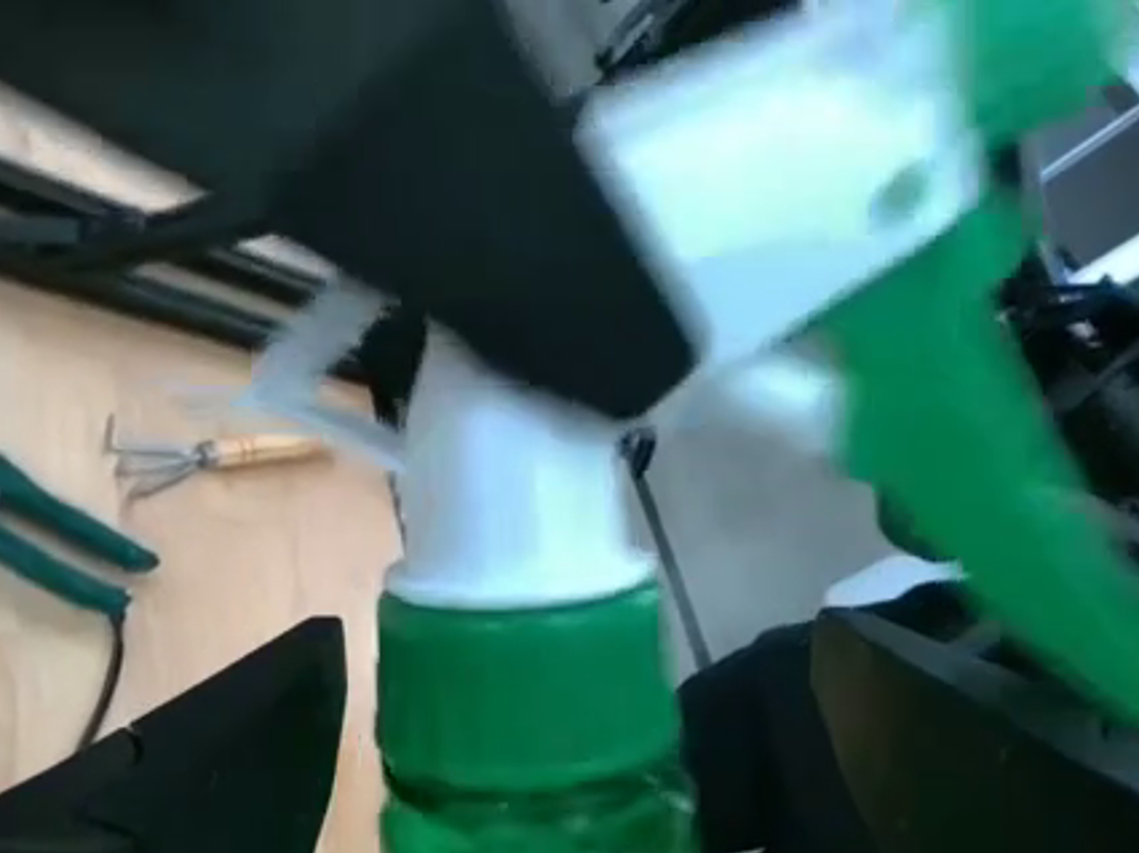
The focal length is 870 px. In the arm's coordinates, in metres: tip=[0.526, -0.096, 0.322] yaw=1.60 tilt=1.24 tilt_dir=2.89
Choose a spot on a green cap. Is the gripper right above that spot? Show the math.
Green cap: at (514, 667)
Where the gripper would land: (573, 641)
Gap right in the picture ≈ -0.023 m
Gap up in the picture ≈ -0.021 m
Picture right, in the arm's axes = (cos(yaw), sin(yaw)) = (cos(1.60), sin(1.60)) = (-0.029, 1.000)
Picture up, in the arm's axes = (-sin(yaw), cos(yaw)) = (-1.000, -0.029)
Move = gap right × picture right + gap up × picture up = -0.023 × (-0.029, 1.000) + (-0.021) × (-1.000, -0.029) = (0.022, -0.022) m
Target = tip + move = (0.526, -0.096) + (0.022, -0.022) = (0.548, -0.118) m
Length of the move = √(0.022² + (-0.022)²) = 0.031 m
Lined up (within 0.02 m)? 0.031 ≥ 0.02, so no
